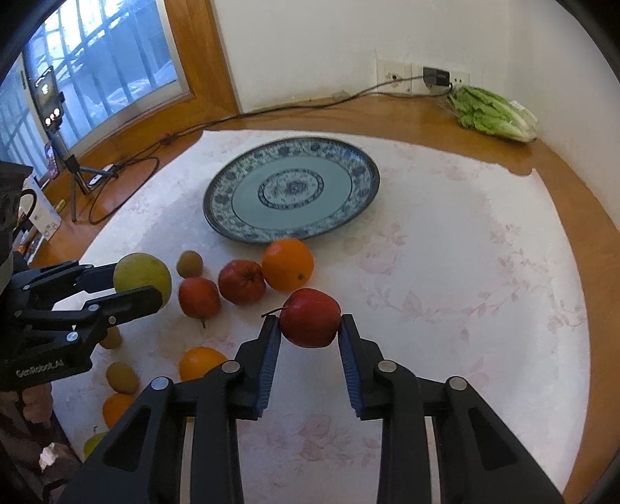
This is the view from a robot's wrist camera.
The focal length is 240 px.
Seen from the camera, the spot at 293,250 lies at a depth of 15 centimetres.
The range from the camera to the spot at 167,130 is 45 centimetres.
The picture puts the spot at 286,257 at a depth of 15 centimetres.
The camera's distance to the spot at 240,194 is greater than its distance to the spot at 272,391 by 11 centimetres.
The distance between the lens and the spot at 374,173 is 21 centimetres.
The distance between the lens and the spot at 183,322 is 16 centimetres.
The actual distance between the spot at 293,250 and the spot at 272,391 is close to 9 centimetres.
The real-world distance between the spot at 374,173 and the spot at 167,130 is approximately 53 centimetres.
